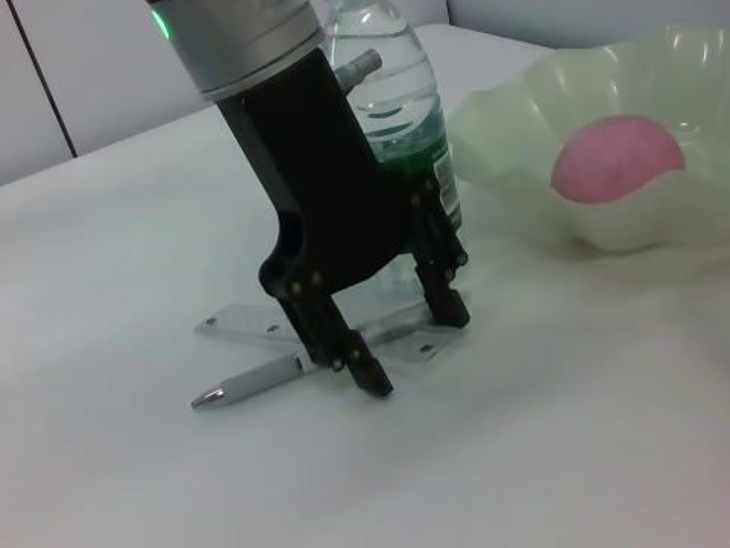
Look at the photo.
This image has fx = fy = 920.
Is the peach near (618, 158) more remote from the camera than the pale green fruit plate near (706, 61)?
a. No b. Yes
a. No
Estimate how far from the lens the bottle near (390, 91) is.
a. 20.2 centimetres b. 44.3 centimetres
b. 44.3 centimetres
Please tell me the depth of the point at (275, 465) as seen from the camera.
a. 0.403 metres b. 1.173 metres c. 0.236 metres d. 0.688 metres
a. 0.403 metres
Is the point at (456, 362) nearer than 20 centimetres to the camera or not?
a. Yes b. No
b. No
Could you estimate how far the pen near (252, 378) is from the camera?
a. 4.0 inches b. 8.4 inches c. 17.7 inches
c. 17.7 inches
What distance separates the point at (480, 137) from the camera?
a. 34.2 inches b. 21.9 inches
b. 21.9 inches
